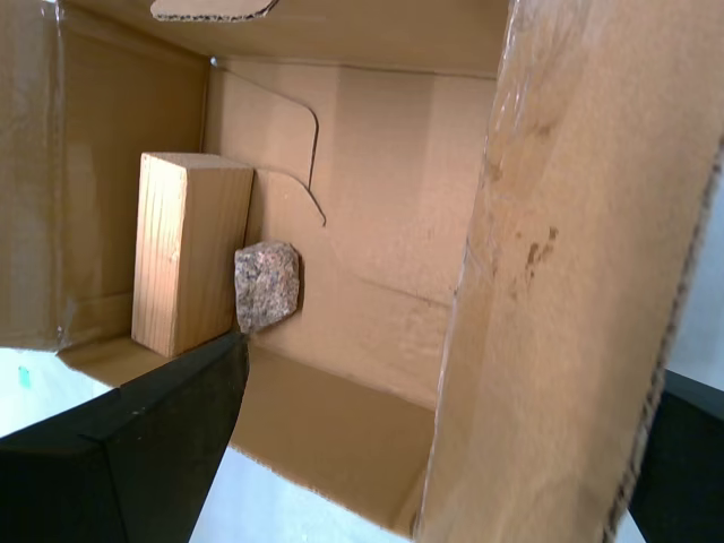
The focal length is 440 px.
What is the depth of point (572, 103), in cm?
10.2
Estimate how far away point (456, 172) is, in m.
0.244
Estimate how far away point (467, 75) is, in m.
0.233
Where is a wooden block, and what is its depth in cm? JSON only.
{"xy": [192, 195], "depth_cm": 25.3}
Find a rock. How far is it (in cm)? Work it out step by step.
Pixel: (265, 266)
Edges: (235, 288), (299, 285)
Size in the image = sqrt((299 - 235)^2 + (288 - 285)^2) = 64 px
Actual size: about 4.0 cm
Distance = focal length * actual size / size in the image = 440 * 4.0 / 64 = 27.5 cm
